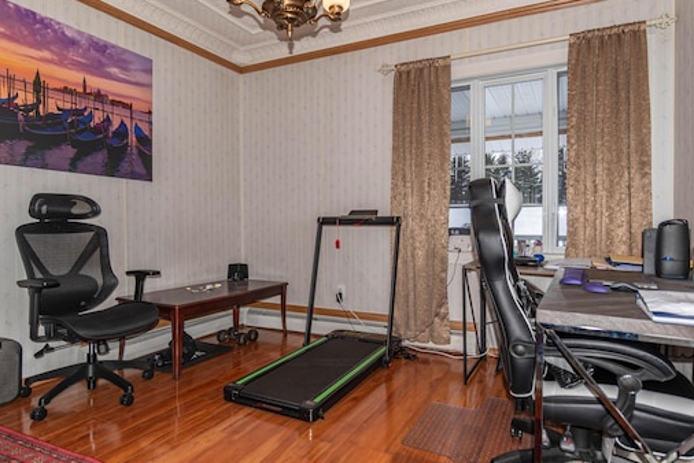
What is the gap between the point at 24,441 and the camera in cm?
207

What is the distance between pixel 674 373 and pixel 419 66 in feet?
9.96

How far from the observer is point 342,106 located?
4.06 meters

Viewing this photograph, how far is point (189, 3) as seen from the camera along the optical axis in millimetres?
3571

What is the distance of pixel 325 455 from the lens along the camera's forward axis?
2009 mm

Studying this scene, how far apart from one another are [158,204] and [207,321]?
3.98 ft

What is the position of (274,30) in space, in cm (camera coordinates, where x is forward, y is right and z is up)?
(406, -69, 193)

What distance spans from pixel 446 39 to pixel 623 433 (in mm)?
3239

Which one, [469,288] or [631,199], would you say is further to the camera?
[469,288]

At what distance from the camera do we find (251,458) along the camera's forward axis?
1987 millimetres

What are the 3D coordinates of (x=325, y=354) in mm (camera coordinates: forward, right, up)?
(3221, -162, -928)

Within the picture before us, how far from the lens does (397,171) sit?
3.71 meters

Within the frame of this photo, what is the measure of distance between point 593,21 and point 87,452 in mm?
4149

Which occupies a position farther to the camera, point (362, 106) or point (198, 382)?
point (362, 106)

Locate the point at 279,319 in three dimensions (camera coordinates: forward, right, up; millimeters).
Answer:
(4373, -701, -909)

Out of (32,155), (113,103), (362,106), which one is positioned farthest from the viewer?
(362,106)

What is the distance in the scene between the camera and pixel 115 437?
2159 millimetres

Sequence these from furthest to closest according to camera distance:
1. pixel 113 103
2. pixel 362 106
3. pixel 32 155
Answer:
pixel 362 106
pixel 113 103
pixel 32 155

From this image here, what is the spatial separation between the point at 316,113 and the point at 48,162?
7.47 ft

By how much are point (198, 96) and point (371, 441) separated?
3443mm

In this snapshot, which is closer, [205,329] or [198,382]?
[198,382]

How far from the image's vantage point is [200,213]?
162 inches

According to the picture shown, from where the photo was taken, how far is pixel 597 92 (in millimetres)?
3035
